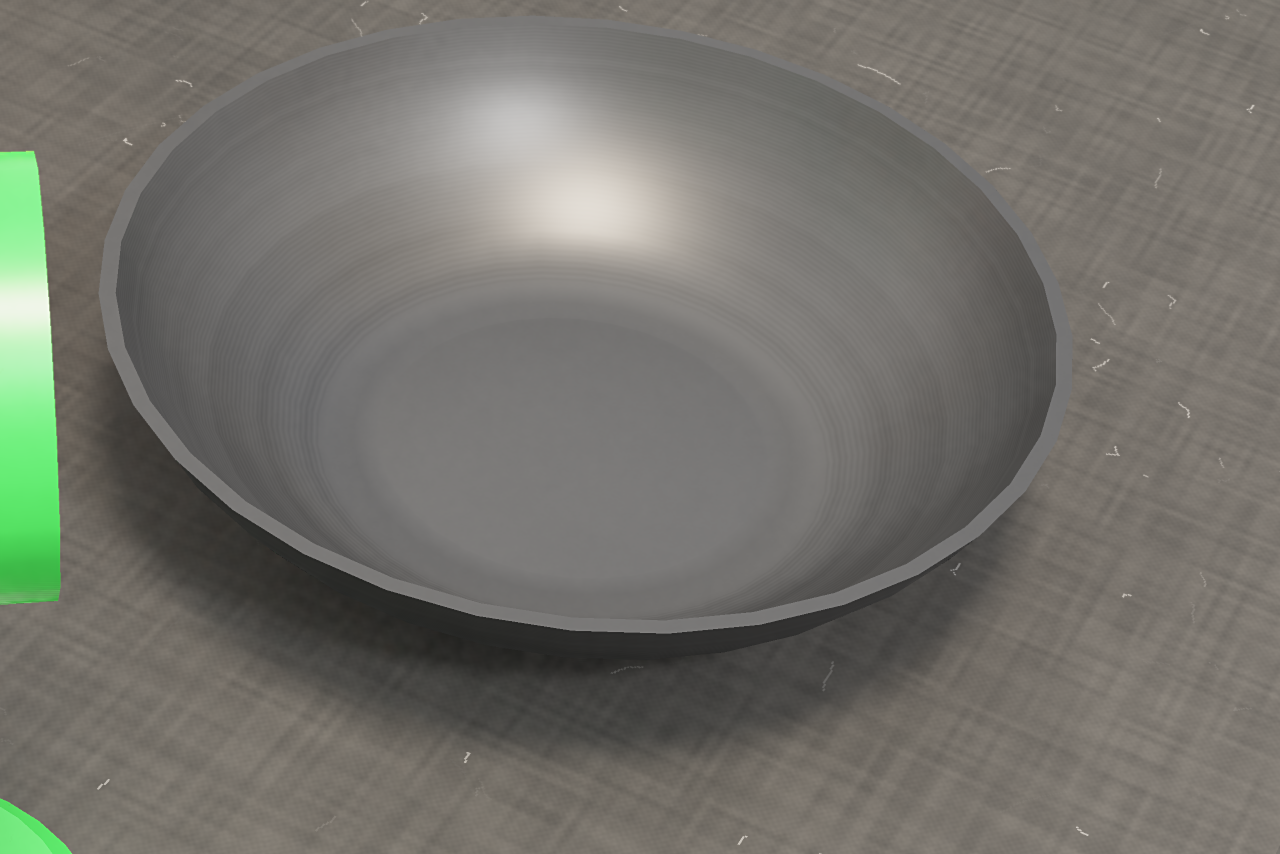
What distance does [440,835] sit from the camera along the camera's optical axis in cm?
50.7

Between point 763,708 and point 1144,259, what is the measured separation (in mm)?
166

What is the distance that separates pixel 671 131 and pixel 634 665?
13.1 cm

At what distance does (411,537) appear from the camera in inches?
21.83

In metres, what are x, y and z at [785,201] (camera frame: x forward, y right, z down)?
(0.616, 0.030, -0.046)

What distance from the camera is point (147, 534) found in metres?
0.55

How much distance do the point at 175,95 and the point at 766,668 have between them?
0.667ft

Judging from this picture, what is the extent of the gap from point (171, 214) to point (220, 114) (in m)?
0.03

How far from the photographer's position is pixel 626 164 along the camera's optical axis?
0.62 metres

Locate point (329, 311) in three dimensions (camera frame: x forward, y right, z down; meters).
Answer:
(0.594, -0.061, -0.023)

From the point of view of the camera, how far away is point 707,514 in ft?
1.86

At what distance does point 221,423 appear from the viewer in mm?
553

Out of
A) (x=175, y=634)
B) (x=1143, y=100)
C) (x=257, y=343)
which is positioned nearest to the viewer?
(x=175, y=634)

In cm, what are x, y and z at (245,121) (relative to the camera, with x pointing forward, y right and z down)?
(59.0, -7.7, -6.0)

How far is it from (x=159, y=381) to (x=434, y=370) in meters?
0.07

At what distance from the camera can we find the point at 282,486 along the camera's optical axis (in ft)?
1.81

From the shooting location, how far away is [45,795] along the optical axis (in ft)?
1.66

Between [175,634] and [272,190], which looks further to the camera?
[272,190]

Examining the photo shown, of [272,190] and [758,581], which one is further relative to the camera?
[272,190]

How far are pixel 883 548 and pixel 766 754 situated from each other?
0.05 metres

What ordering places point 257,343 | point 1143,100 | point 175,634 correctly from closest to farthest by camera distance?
point 175,634
point 257,343
point 1143,100

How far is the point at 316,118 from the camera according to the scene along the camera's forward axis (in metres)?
0.60
